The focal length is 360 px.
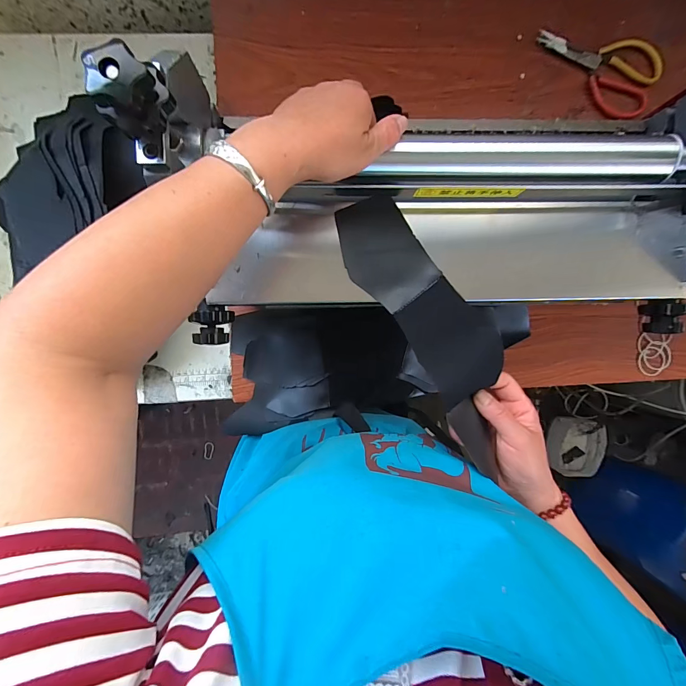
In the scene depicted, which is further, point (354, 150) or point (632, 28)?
point (632, 28)

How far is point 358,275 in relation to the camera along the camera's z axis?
1.178 ft

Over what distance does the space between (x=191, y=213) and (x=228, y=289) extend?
0.475ft

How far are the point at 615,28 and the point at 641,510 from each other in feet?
3.93

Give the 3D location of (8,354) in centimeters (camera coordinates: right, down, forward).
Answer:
(-15.8, 0.5, 16.8)

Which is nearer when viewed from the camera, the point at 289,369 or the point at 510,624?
the point at 510,624

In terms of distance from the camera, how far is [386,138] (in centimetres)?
28.8

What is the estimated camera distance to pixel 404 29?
529 millimetres

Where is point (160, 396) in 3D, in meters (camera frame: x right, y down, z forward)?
(-0.279, 0.082, 0.544)

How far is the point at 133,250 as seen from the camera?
0.20 m

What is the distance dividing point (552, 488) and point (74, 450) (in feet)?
1.23

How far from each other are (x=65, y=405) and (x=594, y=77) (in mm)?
775

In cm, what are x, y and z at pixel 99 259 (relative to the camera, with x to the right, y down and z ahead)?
(-12.9, -4.4, 18.9)

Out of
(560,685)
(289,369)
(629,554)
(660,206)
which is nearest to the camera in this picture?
(560,685)

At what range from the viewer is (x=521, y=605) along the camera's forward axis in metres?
0.15

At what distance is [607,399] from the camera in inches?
46.68

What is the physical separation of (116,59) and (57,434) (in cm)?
21.1

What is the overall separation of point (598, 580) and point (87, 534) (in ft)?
0.88

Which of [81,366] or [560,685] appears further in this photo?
[81,366]

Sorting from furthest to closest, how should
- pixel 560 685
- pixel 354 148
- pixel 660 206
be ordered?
pixel 660 206 → pixel 354 148 → pixel 560 685

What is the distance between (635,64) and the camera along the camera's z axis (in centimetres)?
55.6

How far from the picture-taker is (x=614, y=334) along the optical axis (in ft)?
1.81

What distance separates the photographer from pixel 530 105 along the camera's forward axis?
21.67 inches
